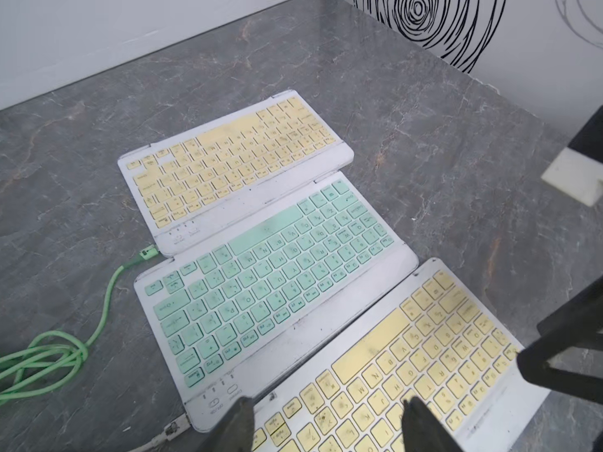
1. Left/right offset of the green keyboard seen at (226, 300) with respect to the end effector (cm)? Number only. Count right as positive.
-9.7
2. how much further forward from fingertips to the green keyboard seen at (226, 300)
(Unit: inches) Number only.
5.9
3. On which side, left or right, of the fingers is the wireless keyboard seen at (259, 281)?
left
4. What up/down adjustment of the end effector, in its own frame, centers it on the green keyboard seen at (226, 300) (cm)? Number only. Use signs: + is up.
-6.9
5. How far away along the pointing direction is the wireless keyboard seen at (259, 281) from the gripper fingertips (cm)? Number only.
16.4
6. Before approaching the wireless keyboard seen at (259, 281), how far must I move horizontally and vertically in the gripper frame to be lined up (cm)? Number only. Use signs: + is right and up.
[-6.8, -5.9]
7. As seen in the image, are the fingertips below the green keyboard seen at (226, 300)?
yes
